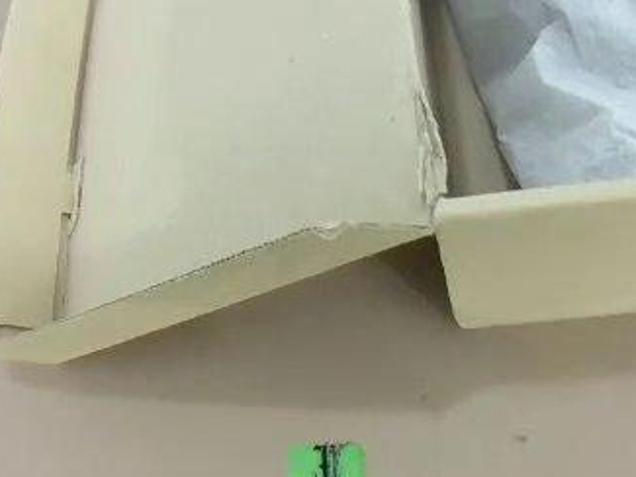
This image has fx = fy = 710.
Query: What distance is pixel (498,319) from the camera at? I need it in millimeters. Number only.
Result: 249
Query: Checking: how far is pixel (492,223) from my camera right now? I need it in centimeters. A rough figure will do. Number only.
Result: 16
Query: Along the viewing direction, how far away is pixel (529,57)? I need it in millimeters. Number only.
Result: 218
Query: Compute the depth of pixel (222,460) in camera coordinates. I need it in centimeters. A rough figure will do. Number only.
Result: 27
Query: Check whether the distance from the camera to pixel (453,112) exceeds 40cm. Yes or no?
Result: No.
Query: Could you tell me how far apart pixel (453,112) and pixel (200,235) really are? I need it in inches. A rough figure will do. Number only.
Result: 5
